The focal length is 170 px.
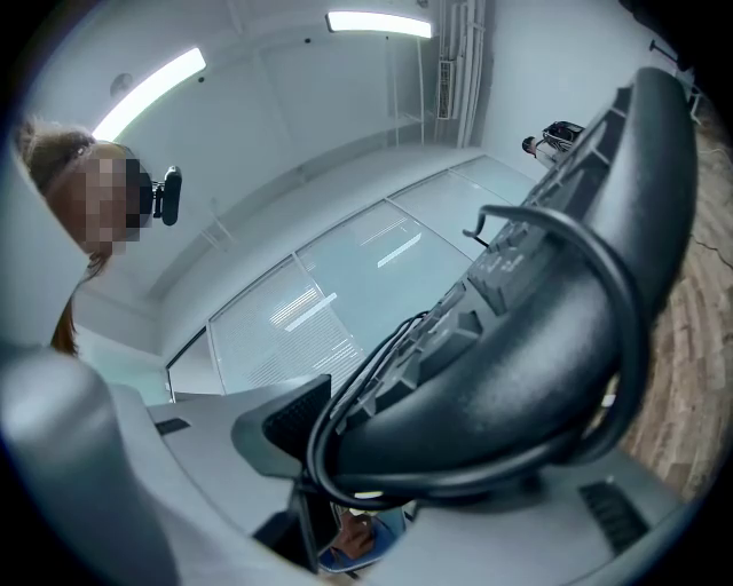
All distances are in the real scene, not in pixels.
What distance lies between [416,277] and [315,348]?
58.6 cm

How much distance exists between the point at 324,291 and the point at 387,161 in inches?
57.98

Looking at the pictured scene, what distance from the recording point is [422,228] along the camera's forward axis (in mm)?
1019

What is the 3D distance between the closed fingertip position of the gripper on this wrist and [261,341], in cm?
82.0

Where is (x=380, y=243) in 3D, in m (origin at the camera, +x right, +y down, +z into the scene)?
(0.060, -0.274, 0.963)

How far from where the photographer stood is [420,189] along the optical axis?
1.217 meters

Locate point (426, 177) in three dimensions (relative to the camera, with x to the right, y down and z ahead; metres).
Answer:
(0.489, -0.986, 1.308)

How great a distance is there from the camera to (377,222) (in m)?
1.046

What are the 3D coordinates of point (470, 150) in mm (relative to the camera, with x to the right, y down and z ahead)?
(1345, -1902, 1753)

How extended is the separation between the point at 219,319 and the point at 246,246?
53.5cm

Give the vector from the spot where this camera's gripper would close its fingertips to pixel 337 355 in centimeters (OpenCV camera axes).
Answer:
(-13.2, 21.7, 58.7)

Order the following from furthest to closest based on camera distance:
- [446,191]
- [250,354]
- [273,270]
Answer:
[446,191] → [273,270] → [250,354]

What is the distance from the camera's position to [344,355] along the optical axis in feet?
2.273

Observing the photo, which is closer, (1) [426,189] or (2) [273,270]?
(2) [273,270]

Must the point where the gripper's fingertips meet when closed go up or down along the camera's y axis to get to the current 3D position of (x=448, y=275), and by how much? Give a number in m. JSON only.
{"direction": "up", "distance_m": 0.138}

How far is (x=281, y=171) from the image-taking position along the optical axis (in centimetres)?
127.9

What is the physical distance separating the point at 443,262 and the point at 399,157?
138.1 cm

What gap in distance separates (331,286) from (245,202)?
4.001ft

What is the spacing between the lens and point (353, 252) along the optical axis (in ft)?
3.067

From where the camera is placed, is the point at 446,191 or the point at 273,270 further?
the point at 446,191

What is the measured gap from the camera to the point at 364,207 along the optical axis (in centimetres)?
111.5

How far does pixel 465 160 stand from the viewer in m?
1.557

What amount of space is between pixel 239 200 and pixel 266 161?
41.1 cm

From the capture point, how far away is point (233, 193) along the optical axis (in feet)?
3.706

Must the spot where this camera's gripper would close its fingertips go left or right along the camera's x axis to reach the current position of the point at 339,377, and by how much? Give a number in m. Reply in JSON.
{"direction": "left", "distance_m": 0.117}

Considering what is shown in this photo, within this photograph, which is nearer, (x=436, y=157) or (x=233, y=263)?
(x=233, y=263)

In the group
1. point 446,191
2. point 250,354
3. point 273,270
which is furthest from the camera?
point 446,191
